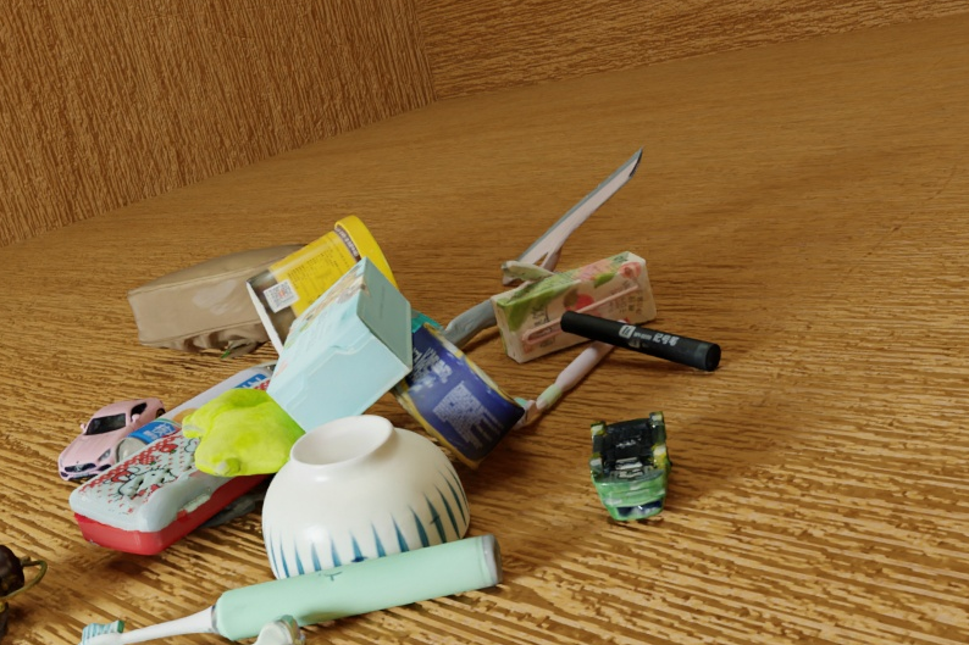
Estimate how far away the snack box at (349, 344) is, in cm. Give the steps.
Edge pixels: (283, 410), (403, 295)
Real size ≈ 10.9 cm
Apparent size = √((403 − 283)² + (410 − 295)²) = 166 px
Focal length ≈ 1120 px
Depth = focal length × real size ÷ apparent size = 1120 × 10.9 ÷ 166 = 73.5 cm
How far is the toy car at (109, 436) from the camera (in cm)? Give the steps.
Edge pixels: (152, 397), (68, 481)
Real size ≈ 9.6 cm
Apparent size = √((152 − 68)² + (481 − 397)²) = 119 px
Depth = focal length × real size ÷ apparent size = 1120 × 9.6 ÷ 119 = 90.4 cm
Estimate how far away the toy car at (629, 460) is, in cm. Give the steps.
Edge pixels: (629, 419), (629, 521)
Real size ≈ 5.6 cm
Apparent size = 521 − 419 = 102 px
Depth = focal length × real size ÷ apparent size = 1120 × 5.6 ÷ 102 = 61.5 cm
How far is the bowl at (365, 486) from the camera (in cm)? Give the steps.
Edge pixels: (262, 530), (463, 486)
Real size ≈ 11.5 cm
Apparent size = √((463 − 262)² + (530 − 486)²) = 206 px
Depth = focal length × real size ÷ apparent size = 1120 × 11.5 ÷ 206 = 62.5 cm
